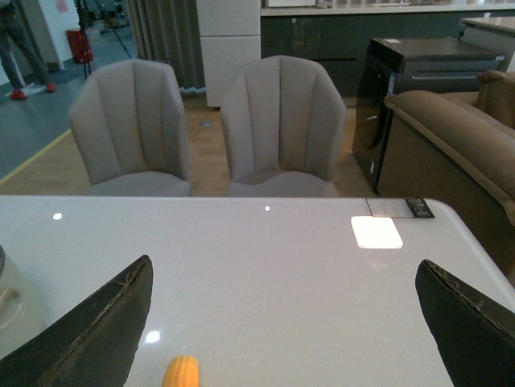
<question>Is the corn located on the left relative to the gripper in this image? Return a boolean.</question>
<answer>true</answer>
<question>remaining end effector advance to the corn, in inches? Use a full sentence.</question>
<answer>Looking down the gripper's axis, the fingertips are behind the corn by 5 inches.</answer>
